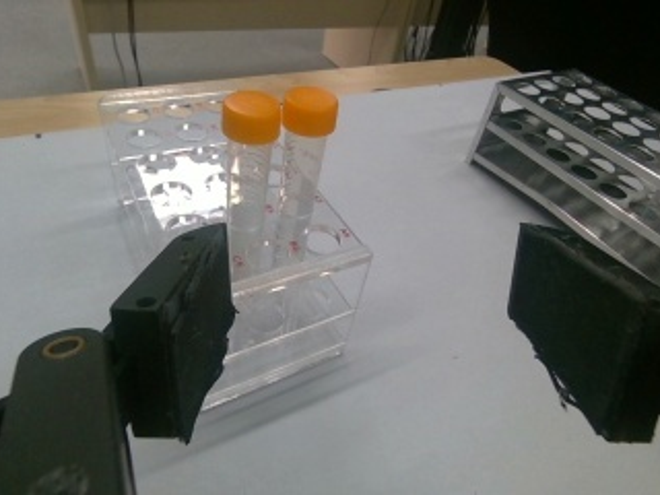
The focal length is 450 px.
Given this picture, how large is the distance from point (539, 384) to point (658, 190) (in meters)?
0.152

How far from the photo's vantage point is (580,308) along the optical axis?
81 mm

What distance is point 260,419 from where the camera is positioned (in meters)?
0.200

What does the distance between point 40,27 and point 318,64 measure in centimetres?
133.9

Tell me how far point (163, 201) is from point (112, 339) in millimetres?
134

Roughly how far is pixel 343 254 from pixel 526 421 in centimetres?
12.9

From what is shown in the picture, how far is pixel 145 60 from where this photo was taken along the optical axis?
1944mm

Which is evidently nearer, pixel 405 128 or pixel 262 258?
pixel 262 258

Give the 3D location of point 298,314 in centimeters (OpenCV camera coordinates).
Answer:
(-1.4, 2.9, 19.7)

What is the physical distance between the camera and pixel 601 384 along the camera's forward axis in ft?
0.249

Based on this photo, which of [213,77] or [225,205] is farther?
[213,77]

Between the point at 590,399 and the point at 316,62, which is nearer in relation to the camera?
the point at 590,399

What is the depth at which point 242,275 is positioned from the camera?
167 mm

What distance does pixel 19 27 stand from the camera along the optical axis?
6.815ft

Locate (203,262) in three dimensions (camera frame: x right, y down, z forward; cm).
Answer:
(-2.4, 0.3, 8.4)

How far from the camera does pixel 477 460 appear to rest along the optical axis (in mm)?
202

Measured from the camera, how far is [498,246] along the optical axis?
12.33 inches

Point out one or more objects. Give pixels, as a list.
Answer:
- clear rack (306, 260)
